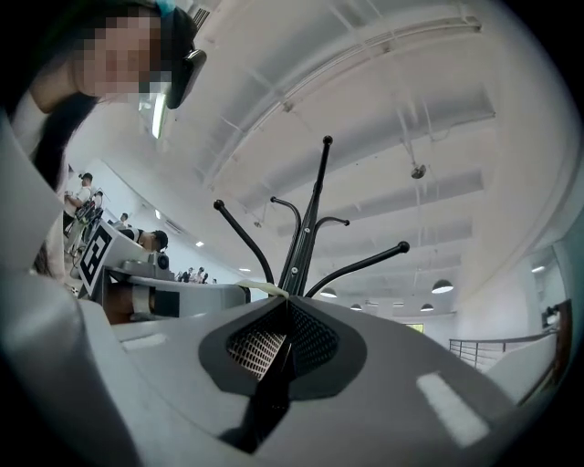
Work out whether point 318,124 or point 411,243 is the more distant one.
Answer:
Point 411,243 is more distant.
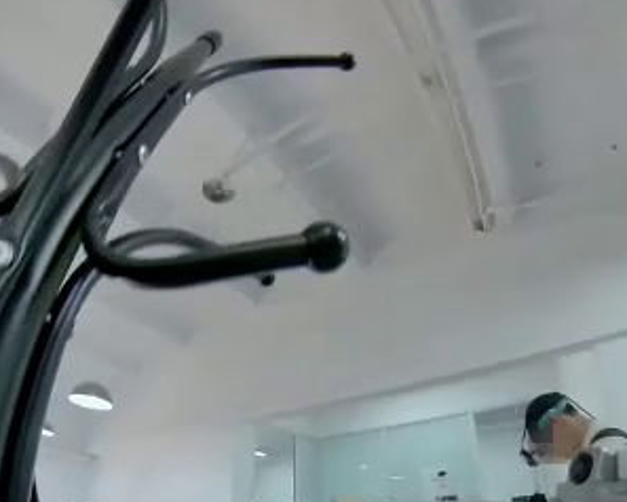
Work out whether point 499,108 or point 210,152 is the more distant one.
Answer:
Point 210,152 is more distant.
